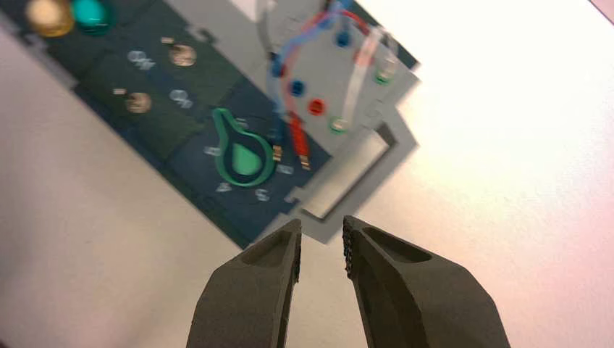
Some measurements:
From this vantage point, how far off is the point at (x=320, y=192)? 30.7 cm.
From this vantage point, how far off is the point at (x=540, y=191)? 34.5 cm.
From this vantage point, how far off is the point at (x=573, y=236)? 34.7 cm.
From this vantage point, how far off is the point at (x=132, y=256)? 34.2 cm.
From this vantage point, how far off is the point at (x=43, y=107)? 33.3 cm.
